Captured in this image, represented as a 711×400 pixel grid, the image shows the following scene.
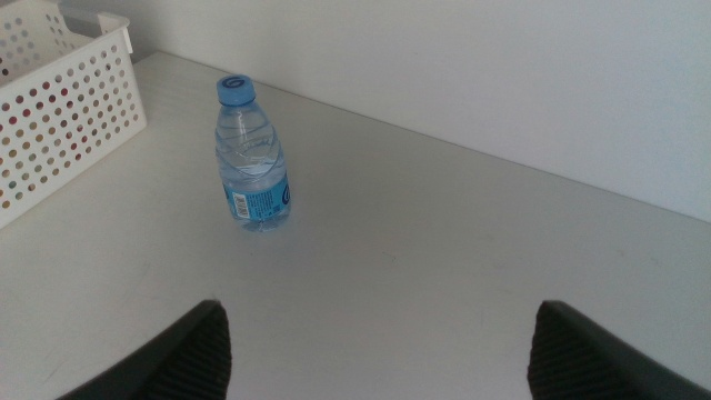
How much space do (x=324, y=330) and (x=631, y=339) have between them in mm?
268

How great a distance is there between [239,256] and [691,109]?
1.534 feet

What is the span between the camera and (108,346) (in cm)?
43.8

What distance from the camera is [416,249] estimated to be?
52.3 cm

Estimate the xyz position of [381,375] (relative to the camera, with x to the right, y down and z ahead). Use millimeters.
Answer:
(28, 143, 418)

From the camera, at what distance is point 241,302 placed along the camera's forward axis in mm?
474

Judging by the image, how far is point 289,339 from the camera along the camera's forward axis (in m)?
0.444

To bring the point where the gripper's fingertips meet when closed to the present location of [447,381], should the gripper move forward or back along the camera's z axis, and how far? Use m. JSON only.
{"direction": "forward", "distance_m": 0.294}

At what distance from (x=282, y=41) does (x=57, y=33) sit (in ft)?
0.984

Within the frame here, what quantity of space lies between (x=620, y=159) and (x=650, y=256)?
10.9 cm

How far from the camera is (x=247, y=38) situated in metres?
0.709

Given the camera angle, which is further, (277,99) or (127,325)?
(277,99)

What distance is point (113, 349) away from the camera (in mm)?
436

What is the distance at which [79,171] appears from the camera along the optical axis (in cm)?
60.6

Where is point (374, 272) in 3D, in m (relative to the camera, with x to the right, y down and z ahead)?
(0.027, 0.070, 0.500)

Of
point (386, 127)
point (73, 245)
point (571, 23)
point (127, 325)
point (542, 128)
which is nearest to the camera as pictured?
point (127, 325)

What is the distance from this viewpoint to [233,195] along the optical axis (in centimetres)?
49.6

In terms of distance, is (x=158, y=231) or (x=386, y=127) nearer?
(x=158, y=231)

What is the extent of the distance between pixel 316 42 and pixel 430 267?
0.333m

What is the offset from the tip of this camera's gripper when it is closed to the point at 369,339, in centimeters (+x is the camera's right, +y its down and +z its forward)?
(1.2, 8.9, 32.5)

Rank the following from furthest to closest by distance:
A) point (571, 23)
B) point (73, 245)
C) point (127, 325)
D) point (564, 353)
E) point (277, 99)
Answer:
1. point (277, 99)
2. point (73, 245)
3. point (571, 23)
4. point (127, 325)
5. point (564, 353)

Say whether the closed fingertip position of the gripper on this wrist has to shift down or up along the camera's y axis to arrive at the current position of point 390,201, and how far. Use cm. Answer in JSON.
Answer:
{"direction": "up", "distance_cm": 3.3}

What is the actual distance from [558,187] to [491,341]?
0.793 ft

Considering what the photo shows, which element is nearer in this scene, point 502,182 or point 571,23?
point 571,23

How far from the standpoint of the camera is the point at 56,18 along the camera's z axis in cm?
65.8

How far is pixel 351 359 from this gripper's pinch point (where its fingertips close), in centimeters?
32.6

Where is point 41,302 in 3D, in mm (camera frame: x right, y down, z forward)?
(-287, 94, 473)
